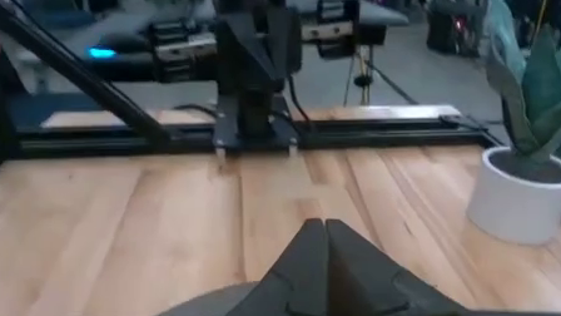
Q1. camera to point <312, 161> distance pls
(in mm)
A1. 597 mm

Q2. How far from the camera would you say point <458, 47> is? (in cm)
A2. 467.9 cm

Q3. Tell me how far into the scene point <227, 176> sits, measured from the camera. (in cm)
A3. 55.1 cm

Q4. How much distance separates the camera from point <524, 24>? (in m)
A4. 4.215 m

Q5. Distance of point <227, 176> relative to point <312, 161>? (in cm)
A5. 12.8 cm

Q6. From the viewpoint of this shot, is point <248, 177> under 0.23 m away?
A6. Nope

